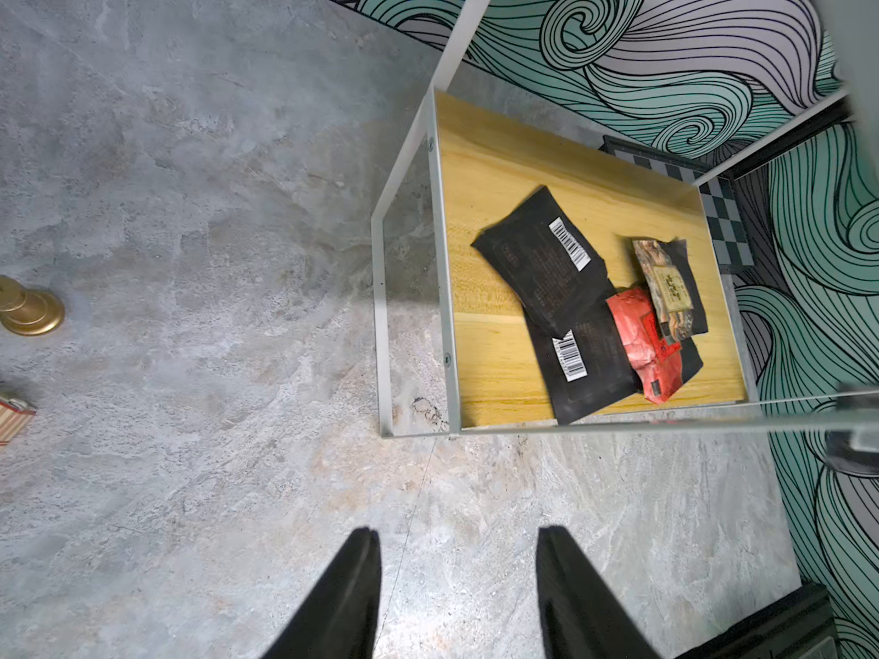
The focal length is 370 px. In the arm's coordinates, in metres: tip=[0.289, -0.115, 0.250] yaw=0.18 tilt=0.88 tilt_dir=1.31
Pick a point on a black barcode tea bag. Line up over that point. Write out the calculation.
Black barcode tea bag: pixel (537, 250)
Going straight down, the gripper lands at: (323, 487)
Gap right in the picture ≈ 0.091 m
Gap up in the picture ≈ 0.137 m
Picture right, in the arm's axes = (cos(yaw), sin(yaw)) = (cos(0.18), sin(0.18)) = (0.984, 0.179)
Picture up, in the arm's axes = (-sin(yaw), cos(yaw)) = (-0.179, 0.984)
Move = gap right · picture right + gap up · picture up = 0.091 · (0.984, 0.179) + 0.137 · (-0.179, 0.984) = (0.065, 0.151) m
Goal = tip + move = (0.289, -0.115) + (0.065, 0.151) = (0.354, 0.036) m
Distance to move = √(0.065² + 0.151²) = 0.164 m
Lined up already (within 0.02 m)? 0.164 ≥ 0.02, so no
